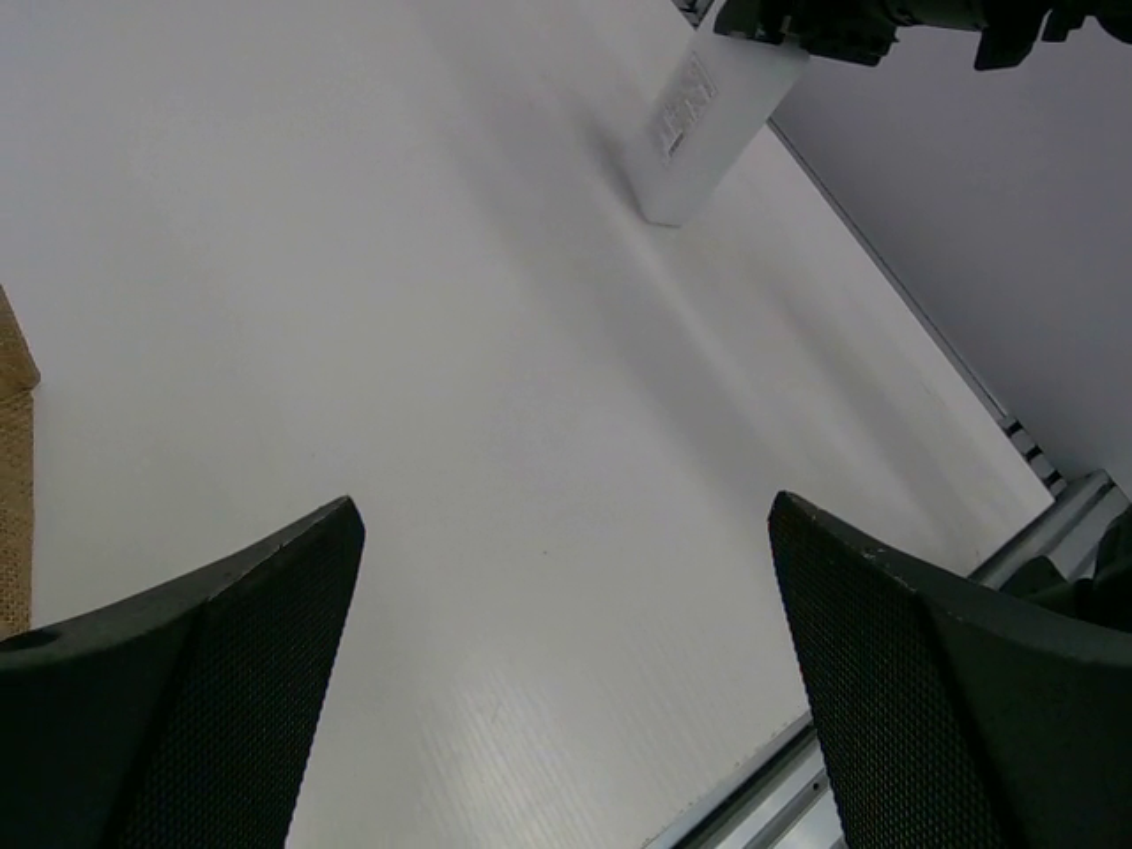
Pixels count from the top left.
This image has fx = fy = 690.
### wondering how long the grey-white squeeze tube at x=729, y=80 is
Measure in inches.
Roughly 5.8 inches at its longest.

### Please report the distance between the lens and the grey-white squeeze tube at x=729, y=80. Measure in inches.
About 18.5 inches from the camera.

